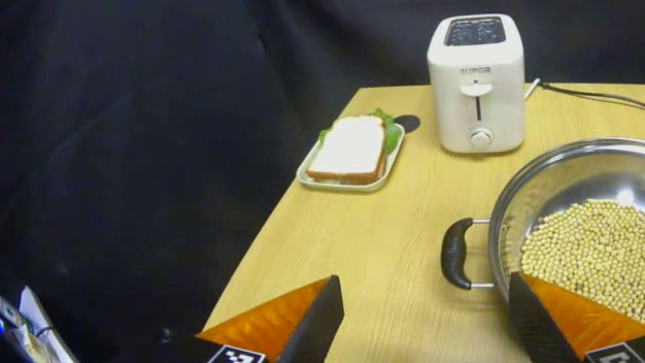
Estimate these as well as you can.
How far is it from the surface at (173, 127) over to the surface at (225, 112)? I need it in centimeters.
~13.1 cm
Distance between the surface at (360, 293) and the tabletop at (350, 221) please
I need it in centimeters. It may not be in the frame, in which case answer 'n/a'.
~11.2 cm
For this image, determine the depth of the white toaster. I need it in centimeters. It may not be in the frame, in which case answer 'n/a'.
~33.4 cm
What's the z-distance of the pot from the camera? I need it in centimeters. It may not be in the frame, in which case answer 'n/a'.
~22.7 cm
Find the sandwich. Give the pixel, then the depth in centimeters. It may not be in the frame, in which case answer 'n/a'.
(350, 151), 45.9 cm
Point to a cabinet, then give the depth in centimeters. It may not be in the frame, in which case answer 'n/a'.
n/a
